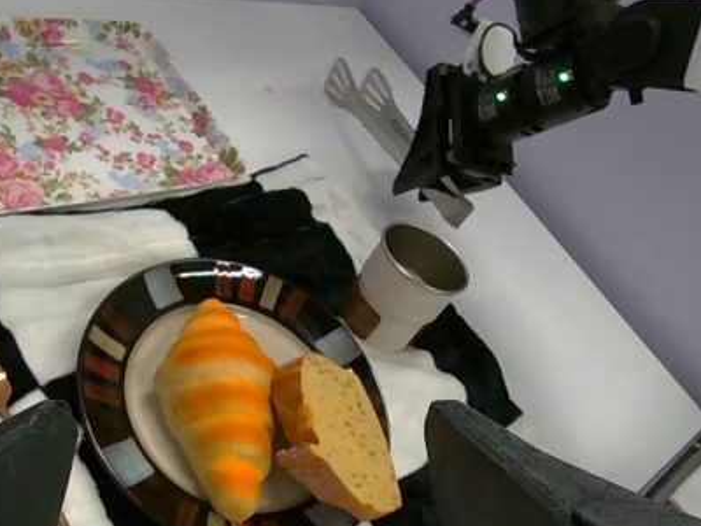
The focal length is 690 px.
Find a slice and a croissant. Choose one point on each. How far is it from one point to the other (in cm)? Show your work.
Slice: at (340, 460), depth ≈ 40.4 cm
Croissant: at (216, 372), depth ≈ 41.3 cm
Difference in the image plane ≈ 9.0 cm
Depth difference = 41.3 - 40.4 = 0.9 cm
Total distance = sqrt(difference in the image plane^2 + depth difference^2) = sqrt(9.0^2 + 0.9^2) = 9.0 cm
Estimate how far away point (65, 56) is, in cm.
60.7
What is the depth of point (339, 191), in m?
0.651
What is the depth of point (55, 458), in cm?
13.7
